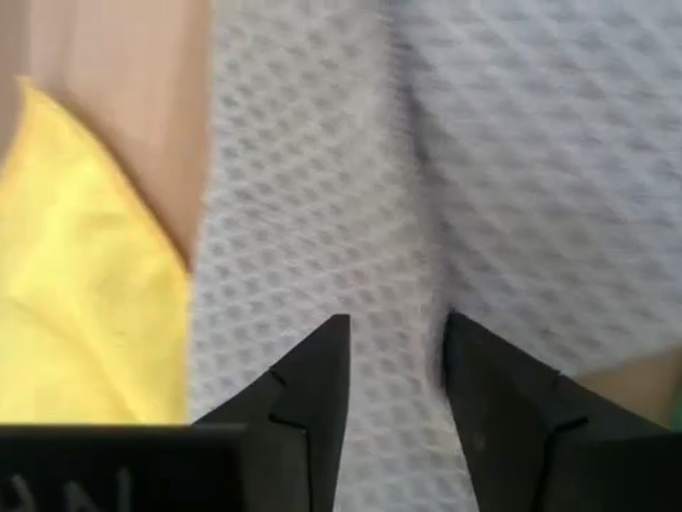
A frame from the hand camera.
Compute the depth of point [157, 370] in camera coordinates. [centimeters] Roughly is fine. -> 18 cm
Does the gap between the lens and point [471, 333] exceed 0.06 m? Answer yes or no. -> Yes
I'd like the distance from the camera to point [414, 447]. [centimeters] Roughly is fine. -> 12 cm
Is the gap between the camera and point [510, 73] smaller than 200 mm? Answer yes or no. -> Yes
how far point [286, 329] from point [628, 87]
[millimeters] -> 107 mm
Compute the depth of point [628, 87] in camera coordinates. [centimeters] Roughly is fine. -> 10 cm
